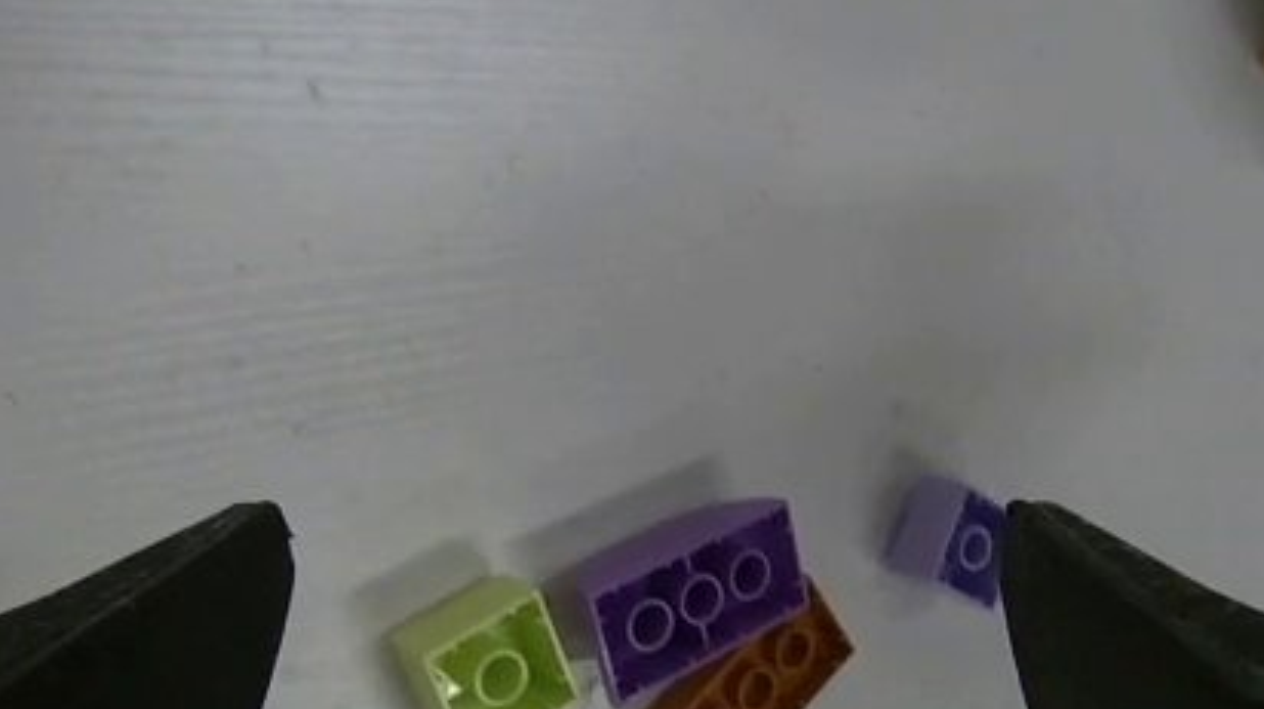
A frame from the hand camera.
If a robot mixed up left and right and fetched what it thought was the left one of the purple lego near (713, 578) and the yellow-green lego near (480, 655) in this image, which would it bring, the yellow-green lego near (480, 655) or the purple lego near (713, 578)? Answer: the purple lego
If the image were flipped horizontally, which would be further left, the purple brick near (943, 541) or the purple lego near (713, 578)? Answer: the purple brick
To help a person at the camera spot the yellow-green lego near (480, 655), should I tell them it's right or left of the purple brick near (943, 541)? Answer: left
